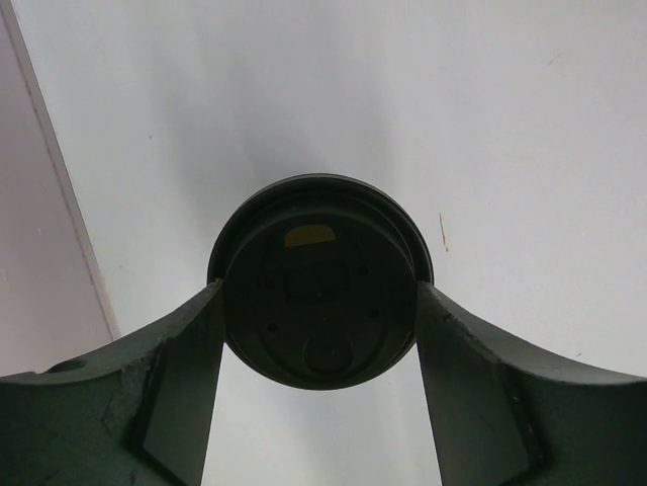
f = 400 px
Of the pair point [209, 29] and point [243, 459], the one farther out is point [243, 459].
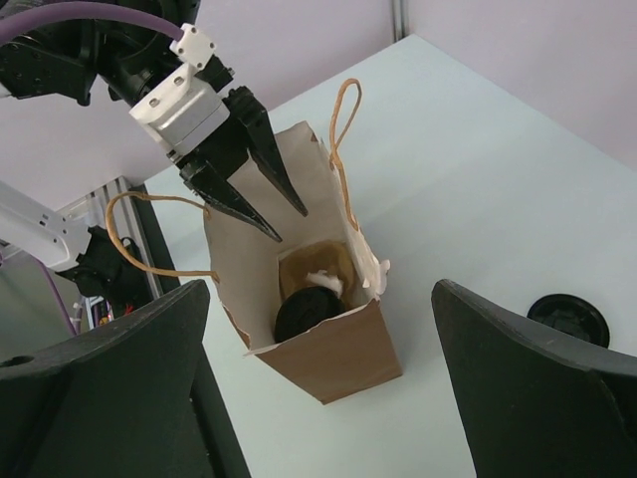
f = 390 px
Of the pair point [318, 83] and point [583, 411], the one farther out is point [318, 83].
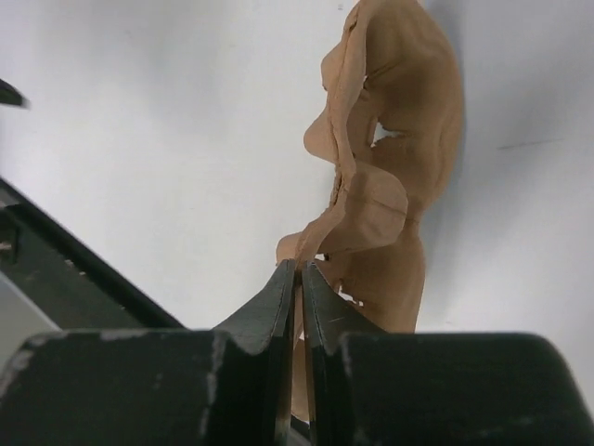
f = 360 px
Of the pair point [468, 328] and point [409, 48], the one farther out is point [468, 328].
